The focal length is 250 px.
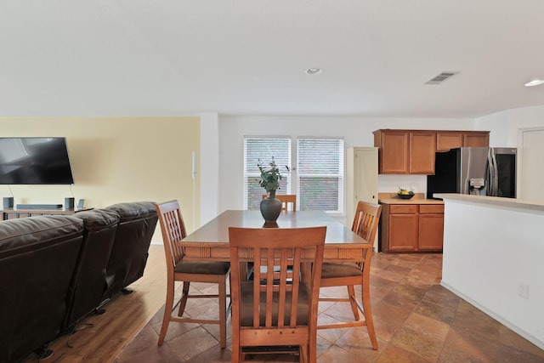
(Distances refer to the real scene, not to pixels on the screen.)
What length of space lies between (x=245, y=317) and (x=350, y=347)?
101 cm

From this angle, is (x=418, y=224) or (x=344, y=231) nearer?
(x=344, y=231)

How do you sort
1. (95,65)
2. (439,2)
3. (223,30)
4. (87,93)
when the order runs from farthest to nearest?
(87,93) > (95,65) > (223,30) > (439,2)

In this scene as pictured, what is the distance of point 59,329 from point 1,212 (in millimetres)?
3926

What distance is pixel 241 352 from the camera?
54.2 inches

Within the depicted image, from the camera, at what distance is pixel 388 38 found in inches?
79.1

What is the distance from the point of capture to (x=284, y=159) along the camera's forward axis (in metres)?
4.71

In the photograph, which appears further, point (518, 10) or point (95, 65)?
point (95, 65)

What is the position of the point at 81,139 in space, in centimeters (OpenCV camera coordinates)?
(-347, -76, 462)

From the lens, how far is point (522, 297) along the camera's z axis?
203cm

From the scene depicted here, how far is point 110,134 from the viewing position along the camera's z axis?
4.63m

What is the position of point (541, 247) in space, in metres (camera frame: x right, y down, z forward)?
(2.02, 0.50, 1.91)

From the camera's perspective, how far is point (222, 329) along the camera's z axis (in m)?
1.82

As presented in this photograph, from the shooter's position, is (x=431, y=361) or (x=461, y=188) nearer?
(x=431, y=361)

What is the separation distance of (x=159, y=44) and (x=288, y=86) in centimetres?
149

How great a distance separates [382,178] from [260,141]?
2387mm

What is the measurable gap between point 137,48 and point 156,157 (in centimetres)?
273

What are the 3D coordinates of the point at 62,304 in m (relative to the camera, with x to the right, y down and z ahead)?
(-1.45, 0.85, 1.76)

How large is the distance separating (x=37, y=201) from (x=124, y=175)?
1620mm

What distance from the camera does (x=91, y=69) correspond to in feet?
8.62

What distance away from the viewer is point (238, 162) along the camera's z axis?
15.4 ft

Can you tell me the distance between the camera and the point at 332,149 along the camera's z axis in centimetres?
476

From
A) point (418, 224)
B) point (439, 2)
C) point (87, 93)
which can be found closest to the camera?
point (439, 2)
